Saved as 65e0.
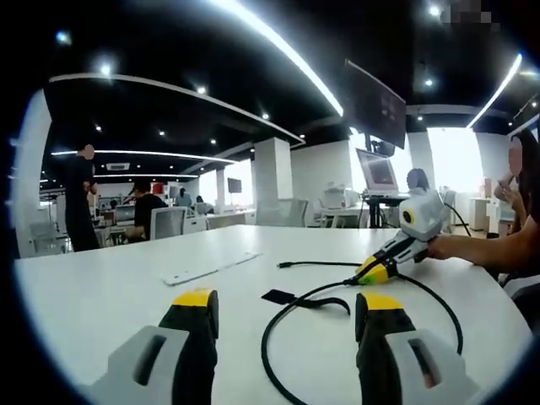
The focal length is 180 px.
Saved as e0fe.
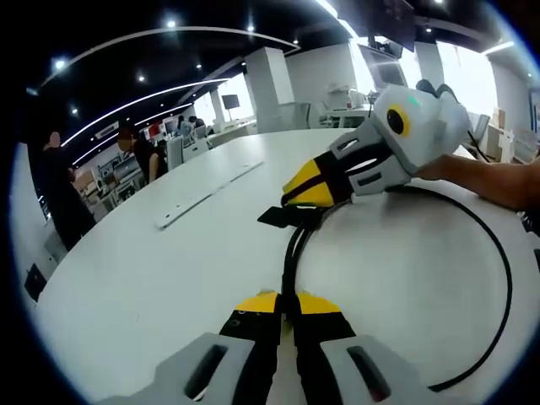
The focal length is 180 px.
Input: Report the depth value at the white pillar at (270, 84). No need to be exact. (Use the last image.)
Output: 3.1 m
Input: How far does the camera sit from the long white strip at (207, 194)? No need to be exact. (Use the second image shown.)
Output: 0.3 m
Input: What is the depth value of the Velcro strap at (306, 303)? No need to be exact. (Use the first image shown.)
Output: 0.2 m
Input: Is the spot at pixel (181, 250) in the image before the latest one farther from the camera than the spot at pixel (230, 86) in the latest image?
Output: no
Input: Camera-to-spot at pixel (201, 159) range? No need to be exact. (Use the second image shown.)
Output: 0.7 m
